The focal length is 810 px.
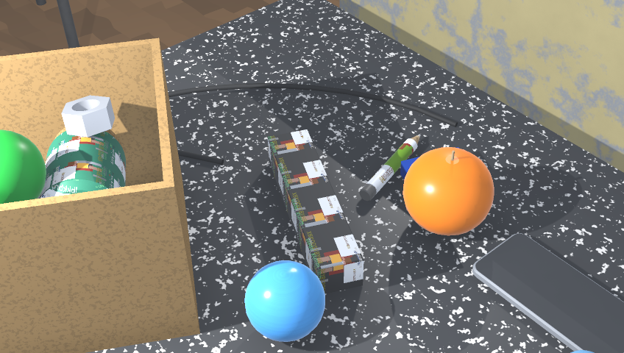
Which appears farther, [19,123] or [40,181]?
[19,123]

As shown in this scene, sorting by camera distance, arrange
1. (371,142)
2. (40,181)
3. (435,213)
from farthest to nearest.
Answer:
(371,142) > (435,213) > (40,181)

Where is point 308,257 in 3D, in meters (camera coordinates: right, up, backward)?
(-0.003, -0.072, -0.723)

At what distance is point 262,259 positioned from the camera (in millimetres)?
750

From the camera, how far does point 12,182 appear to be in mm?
596

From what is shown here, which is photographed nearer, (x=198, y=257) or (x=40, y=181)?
(x=40, y=181)

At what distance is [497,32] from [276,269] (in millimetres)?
485

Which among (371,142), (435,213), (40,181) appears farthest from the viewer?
(371,142)

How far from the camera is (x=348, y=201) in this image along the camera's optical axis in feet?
2.646

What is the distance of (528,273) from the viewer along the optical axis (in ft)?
2.370

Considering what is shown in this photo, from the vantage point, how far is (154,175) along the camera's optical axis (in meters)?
0.815

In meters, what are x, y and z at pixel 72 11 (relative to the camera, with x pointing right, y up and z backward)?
(-0.696, 0.480, -2.355)

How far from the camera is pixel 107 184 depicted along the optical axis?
63.6 cm

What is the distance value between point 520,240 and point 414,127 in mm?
198

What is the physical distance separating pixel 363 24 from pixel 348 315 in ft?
1.564

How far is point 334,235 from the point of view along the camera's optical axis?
723mm

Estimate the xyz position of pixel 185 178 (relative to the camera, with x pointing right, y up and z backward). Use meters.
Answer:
(-0.131, -0.002, -0.836)

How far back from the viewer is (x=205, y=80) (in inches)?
38.04

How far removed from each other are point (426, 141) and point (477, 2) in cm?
22.1

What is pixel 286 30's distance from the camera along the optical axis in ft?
3.434

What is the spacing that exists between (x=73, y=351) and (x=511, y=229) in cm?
41.3

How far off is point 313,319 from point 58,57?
31.7 centimetres
